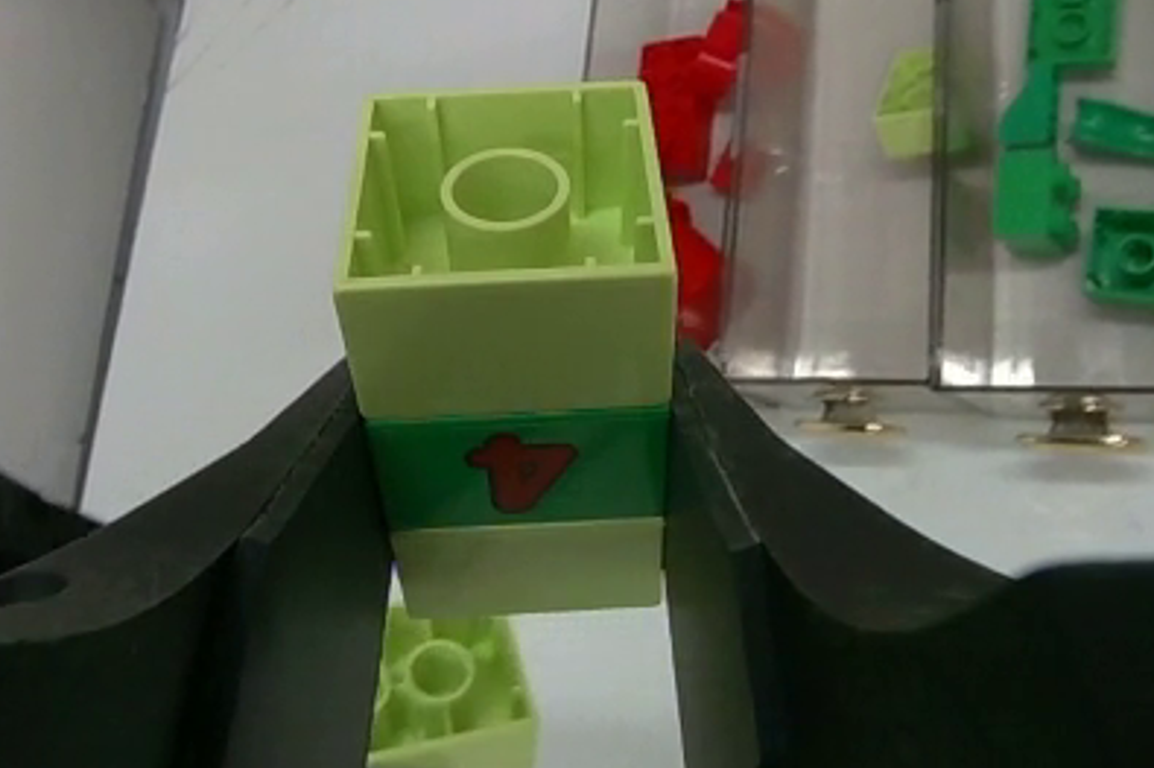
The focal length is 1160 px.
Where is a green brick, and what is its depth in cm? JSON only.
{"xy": [503, 284], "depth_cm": 11.0}
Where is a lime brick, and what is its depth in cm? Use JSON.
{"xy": [454, 708], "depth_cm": 21.4}
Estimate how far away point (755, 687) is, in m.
0.066
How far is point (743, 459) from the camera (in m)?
0.101
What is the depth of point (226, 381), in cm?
67.4
